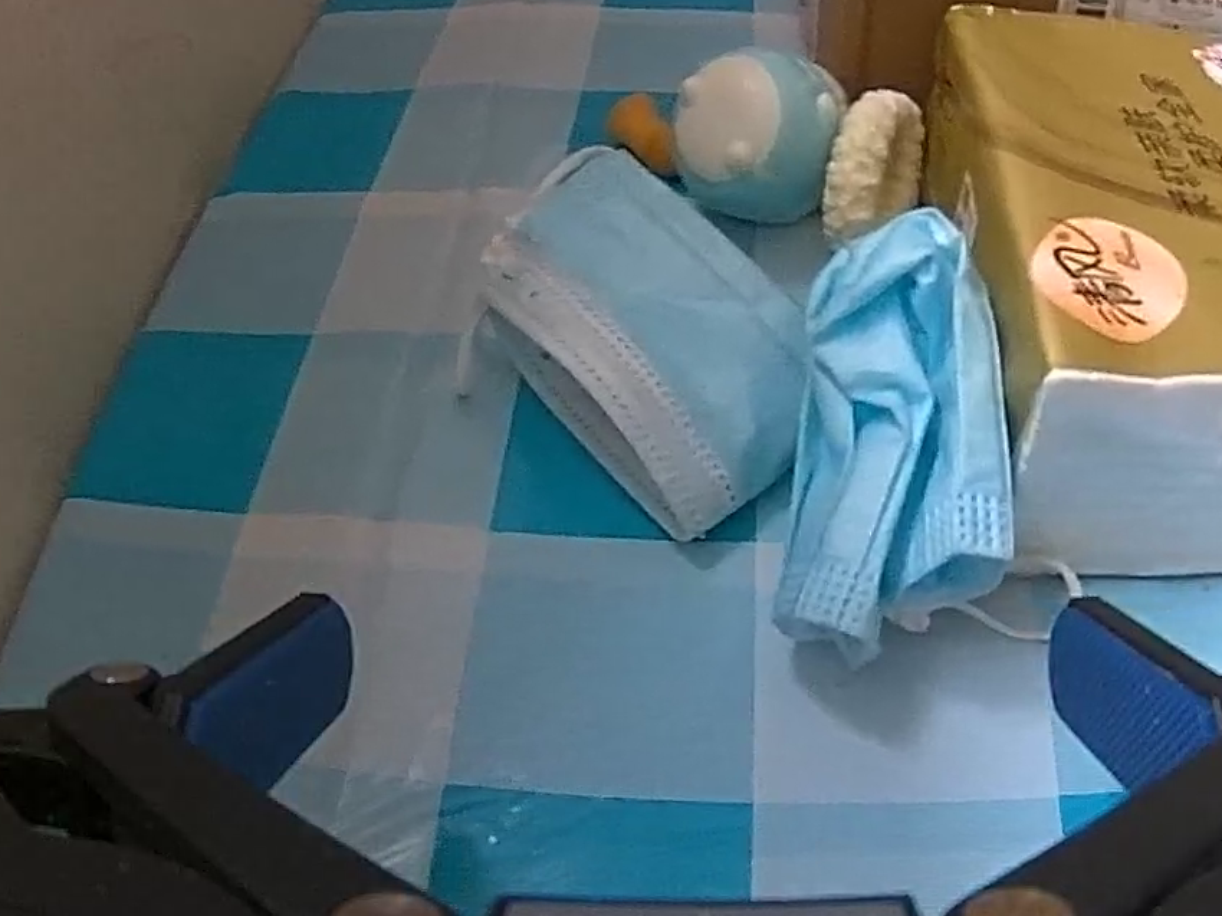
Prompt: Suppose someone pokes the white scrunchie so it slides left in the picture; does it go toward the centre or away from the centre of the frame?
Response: toward the centre

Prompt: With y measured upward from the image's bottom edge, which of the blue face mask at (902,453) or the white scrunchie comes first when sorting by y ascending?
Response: the blue face mask

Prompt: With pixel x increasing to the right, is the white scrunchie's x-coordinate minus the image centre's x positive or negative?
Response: positive

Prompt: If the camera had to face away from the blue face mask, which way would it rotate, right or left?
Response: left

